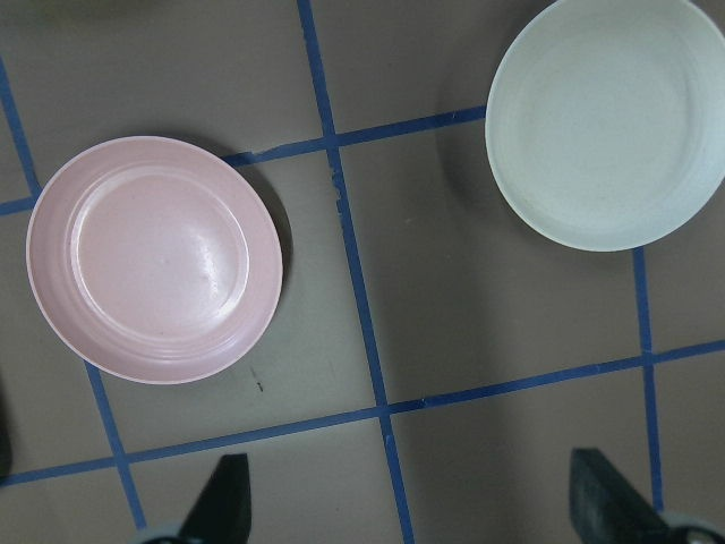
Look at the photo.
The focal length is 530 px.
The pink plate sits 44 centimeters from the camera.
Width-wise, the pink plate comes in at 20 centimeters.
